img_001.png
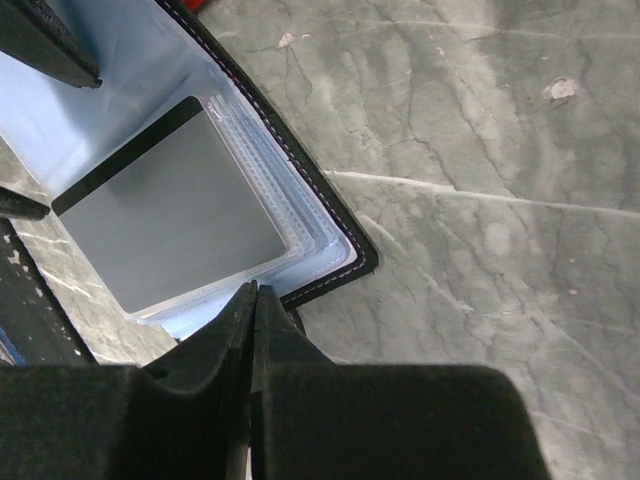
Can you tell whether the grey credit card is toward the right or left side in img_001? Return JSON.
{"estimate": "left"}
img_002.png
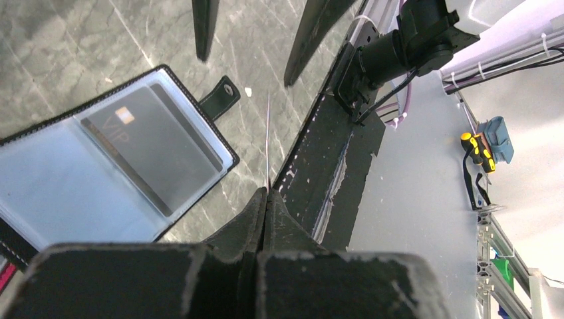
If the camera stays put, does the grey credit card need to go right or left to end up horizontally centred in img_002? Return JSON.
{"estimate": "right"}
